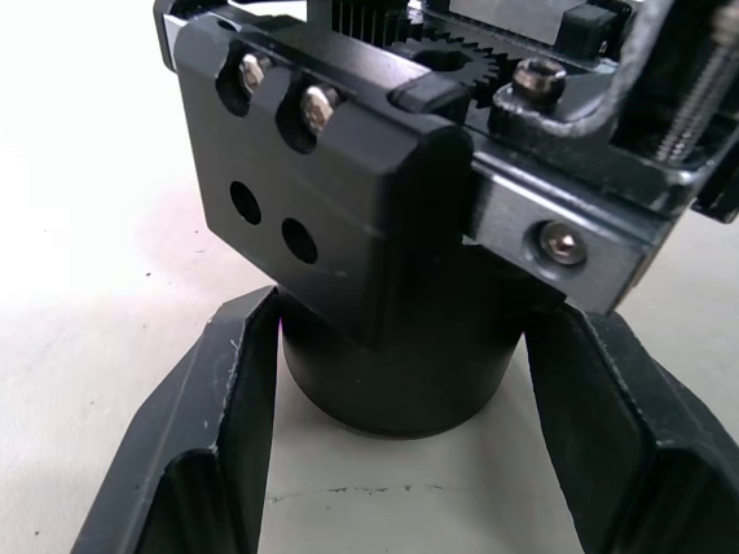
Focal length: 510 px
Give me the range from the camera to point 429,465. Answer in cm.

9.6 centimeters.

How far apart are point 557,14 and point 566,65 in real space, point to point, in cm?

0.8 centimeters.

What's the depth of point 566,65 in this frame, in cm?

6.9 centimeters.

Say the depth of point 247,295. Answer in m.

0.084 meters.

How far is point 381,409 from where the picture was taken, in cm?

8.5 centimeters.

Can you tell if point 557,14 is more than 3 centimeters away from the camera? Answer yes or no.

Yes.

